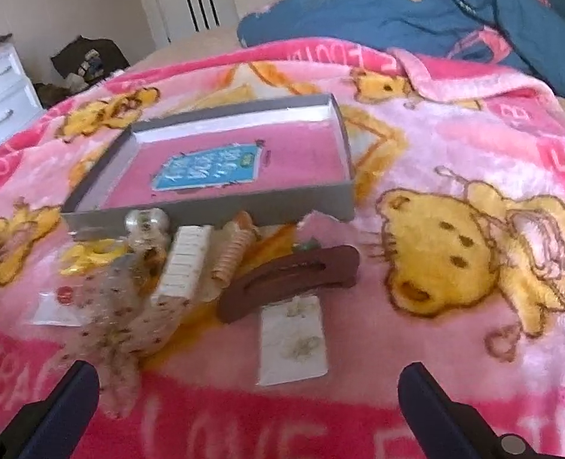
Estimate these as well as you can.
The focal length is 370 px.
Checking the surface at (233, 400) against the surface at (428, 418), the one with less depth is the surface at (428, 418).
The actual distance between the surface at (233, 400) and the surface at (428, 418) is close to 5.9 in.
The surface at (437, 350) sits 8.2 in from the camera.
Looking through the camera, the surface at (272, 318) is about 9.3 in away.
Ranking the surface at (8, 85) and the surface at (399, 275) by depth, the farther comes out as the surface at (8, 85).
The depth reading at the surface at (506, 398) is 6.9 in.
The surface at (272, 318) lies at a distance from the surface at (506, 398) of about 6.4 in.
